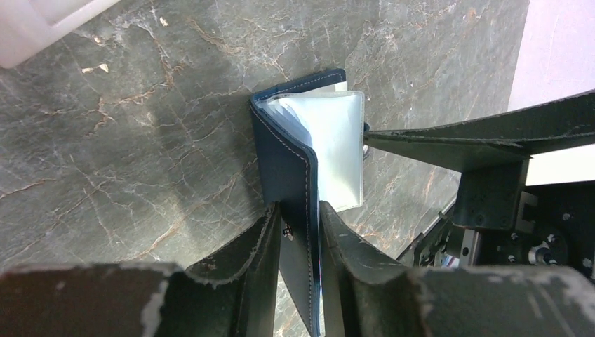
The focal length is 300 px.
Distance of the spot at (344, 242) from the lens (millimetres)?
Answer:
92 millimetres
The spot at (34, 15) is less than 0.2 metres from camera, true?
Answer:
yes
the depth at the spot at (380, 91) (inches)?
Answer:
10.2 inches
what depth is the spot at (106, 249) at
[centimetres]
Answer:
13.7 centimetres
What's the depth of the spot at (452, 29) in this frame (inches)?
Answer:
12.7 inches
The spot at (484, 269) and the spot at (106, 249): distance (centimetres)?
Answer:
15.3 centimetres
